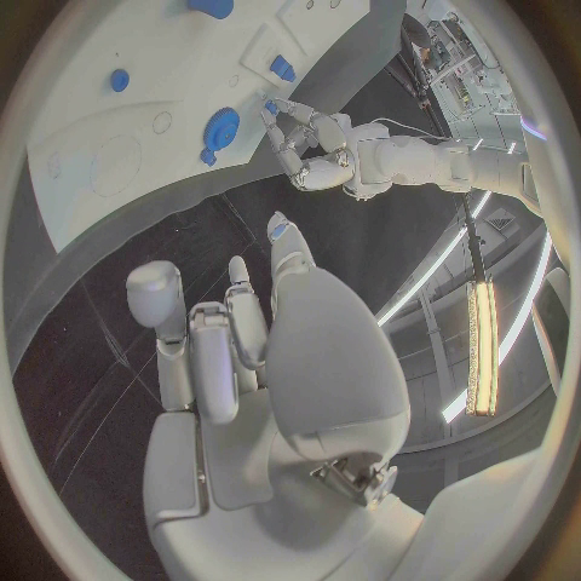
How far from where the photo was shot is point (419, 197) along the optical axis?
2.232 feet

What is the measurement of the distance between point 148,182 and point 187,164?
2.58 inches

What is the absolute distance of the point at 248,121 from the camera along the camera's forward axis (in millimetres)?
228

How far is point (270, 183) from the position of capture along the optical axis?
0.79m

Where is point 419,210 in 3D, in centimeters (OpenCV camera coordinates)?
(78.0, -37.0, 71.0)

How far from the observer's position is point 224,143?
7.96 inches

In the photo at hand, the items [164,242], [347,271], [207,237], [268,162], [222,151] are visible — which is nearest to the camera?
[222,151]

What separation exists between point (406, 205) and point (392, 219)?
0.11 meters

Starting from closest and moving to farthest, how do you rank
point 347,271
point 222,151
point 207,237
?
point 222,151
point 207,237
point 347,271

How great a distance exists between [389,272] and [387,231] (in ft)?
0.77

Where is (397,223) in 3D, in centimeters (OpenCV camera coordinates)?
(65.0, -30.7, 77.7)

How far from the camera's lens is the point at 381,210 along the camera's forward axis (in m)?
0.76

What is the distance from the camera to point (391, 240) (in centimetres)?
83.4

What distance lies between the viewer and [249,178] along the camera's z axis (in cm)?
44.3

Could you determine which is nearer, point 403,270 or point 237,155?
point 237,155

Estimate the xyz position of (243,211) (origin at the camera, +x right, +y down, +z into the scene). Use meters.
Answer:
(-0.233, -0.362, 0.880)

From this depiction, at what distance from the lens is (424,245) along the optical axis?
2.640 feet

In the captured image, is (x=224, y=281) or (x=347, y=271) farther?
(x=347, y=271)

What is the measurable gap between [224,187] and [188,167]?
0.16 metres

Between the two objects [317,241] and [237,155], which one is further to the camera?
[317,241]

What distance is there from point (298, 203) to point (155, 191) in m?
0.74

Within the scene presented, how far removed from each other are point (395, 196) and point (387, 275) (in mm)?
413

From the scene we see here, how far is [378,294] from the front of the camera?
1.03 m
